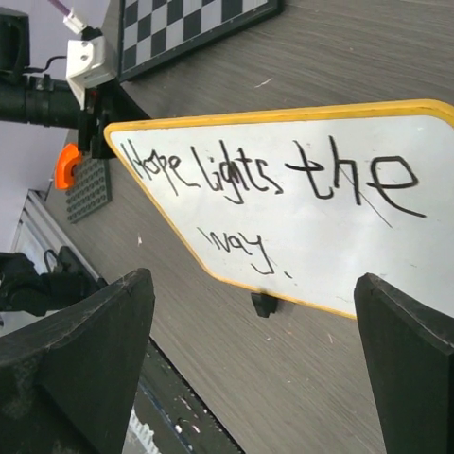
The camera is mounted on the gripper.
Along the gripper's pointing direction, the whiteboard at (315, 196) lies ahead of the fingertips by 10.5 centimetres.
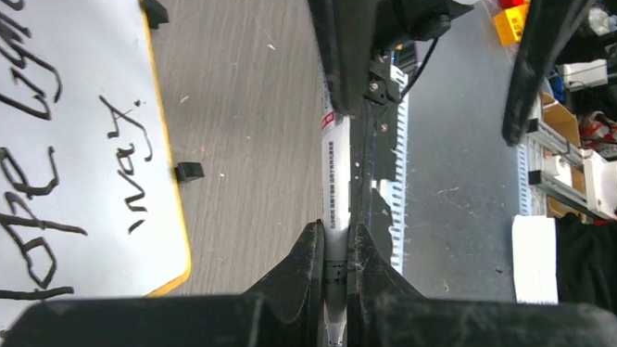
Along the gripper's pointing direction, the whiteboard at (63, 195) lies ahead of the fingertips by 3.0 centimetres.
